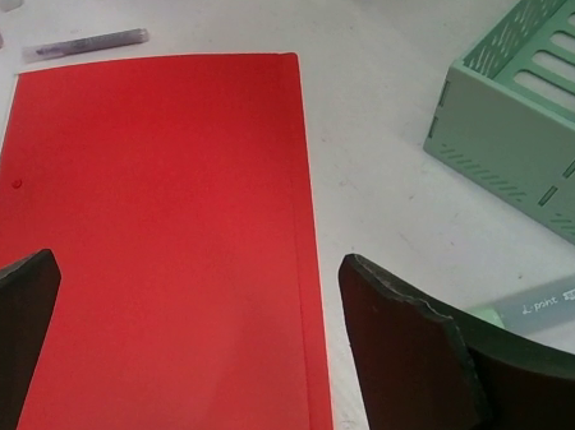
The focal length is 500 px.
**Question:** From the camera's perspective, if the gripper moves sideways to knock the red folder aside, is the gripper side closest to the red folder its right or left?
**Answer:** Left.

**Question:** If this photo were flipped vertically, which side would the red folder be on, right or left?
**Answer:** Left.

